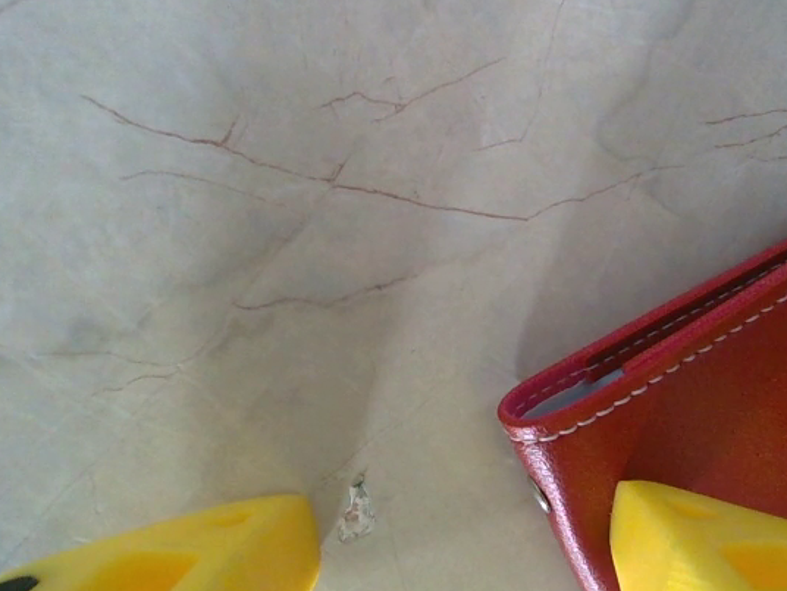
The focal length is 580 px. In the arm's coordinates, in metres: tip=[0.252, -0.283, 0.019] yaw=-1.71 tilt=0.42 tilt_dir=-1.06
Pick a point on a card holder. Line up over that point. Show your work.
Card holder: at (768, 388)
Going straight down, the gripper lands at: (445, 495)
Offset right in the image ≈ 0.050 m
Offset up in the image ≈ 0.019 m
Image right, in the arm's axes = (cos(yaw), sin(yaw)) = (cos(-1.71), sin(-1.71)) = (-0.139, -0.990)
Image up, in the arm's axes = (-sin(yaw), cos(yaw)) = (0.990, -0.139)
Move = offset right × image right + offset up × image up = 0.050 × (-0.139, -0.990) + 0.019 × (0.990, -0.139) = (0.012, -0.052) m
Target = tip + move = (0.252, -0.283) + (0.012, -0.052) = (0.264, -0.335) m
Length of the move = √(0.012² + (-0.052)²) = 0.053 m
Lined up already (within 0.02 m)? 0.053 ≥ 0.02, so no
